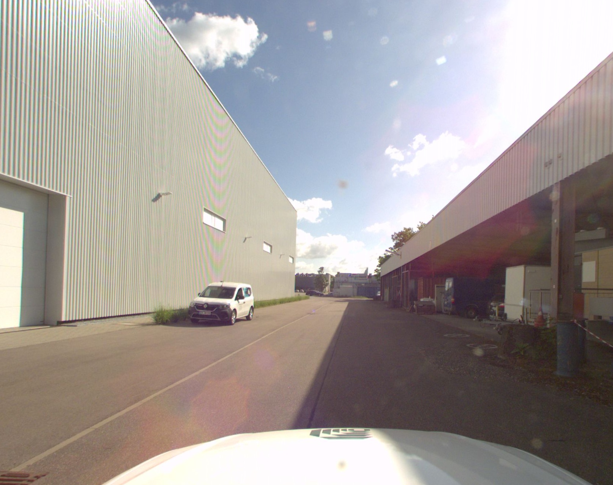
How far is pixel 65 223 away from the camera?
44.1 feet

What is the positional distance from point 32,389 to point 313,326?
11.1 meters

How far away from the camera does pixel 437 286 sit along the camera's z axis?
24.6 m

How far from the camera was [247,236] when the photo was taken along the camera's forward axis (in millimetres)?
34699

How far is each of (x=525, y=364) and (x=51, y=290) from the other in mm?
14486

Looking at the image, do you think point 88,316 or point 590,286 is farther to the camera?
point 88,316

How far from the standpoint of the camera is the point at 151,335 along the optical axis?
1161 cm

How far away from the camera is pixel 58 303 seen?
42.9ft

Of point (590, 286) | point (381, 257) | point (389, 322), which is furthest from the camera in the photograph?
point (381, 257)

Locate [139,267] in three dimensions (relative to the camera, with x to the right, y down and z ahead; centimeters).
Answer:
(-761, 119, 1765)

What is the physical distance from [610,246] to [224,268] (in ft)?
79.3

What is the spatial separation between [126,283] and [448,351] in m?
13.8

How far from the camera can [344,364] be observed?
7.38 meters

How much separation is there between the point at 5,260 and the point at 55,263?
4.69ft

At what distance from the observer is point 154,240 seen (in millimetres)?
19016

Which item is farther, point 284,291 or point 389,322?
point 284,291

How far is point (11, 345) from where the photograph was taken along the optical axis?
9.18 metres

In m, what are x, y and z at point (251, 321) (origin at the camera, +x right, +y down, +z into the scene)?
(-2.58, 3.77, 17.59)

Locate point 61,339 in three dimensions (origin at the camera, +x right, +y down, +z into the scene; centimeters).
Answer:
(-659, 262, 1031)

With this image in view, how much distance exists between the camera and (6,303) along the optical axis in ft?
38.8

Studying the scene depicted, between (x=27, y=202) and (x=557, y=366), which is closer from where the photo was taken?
(x=557, y=366)

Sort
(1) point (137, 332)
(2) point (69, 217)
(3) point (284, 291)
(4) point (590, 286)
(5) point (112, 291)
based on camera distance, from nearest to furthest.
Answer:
(4) point (590, 286), (1) point (137, 332), (2) point (69, 217), (5) point (112, 291), (3) point (284, 291)

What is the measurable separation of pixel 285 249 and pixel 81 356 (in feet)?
148
